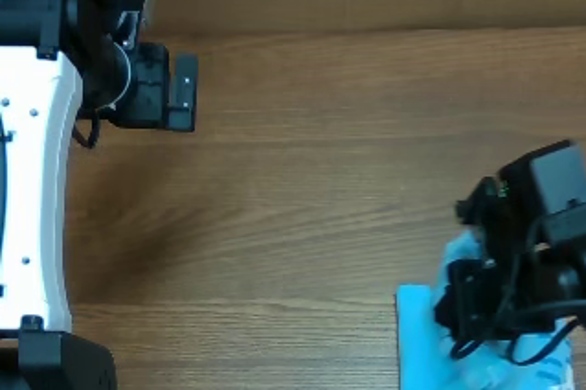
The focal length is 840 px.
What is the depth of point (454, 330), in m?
0.708
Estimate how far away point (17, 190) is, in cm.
50.9
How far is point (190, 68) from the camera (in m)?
0.729
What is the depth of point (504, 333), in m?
0.706
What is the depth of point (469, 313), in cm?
69.2
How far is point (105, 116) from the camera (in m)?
0.710
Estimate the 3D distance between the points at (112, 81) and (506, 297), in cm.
35.5
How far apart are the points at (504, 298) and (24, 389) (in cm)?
36.7
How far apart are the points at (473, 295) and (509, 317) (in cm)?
3.6
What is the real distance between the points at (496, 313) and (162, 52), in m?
0.354
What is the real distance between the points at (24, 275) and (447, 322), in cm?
40.0
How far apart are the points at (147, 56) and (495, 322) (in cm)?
36.7
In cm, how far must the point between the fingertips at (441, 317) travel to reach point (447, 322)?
2.2
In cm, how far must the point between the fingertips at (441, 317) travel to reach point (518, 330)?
10.3
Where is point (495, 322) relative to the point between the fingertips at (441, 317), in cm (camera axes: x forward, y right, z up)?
-9.8, 3.3, -0.5
